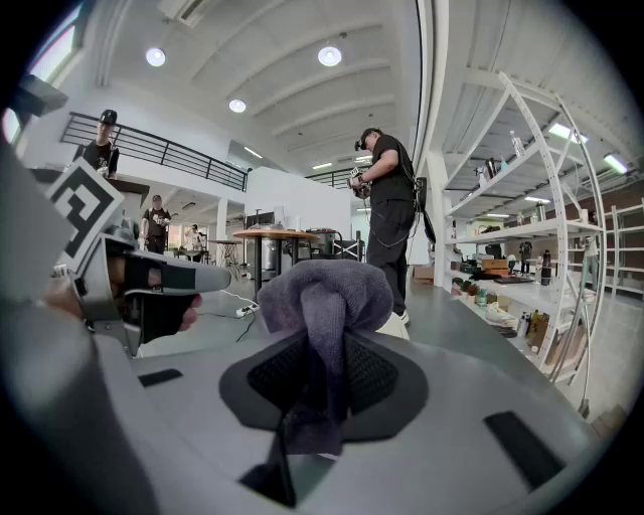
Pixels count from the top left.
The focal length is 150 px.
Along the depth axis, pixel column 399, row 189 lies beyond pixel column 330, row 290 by 3 ft.
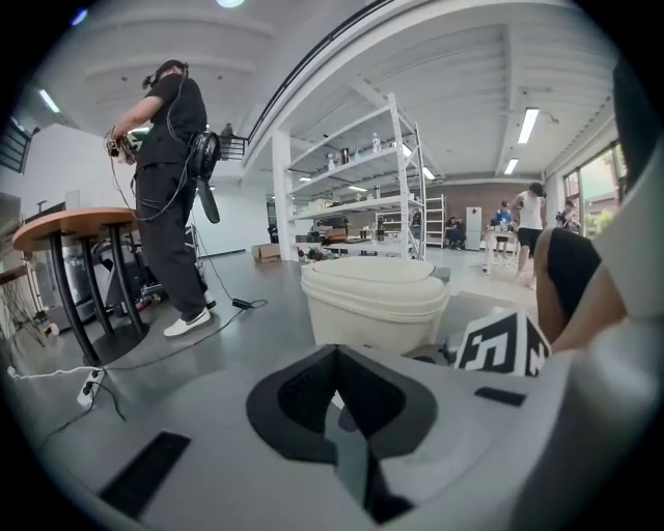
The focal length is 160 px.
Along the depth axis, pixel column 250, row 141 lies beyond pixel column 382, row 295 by 11 ft.
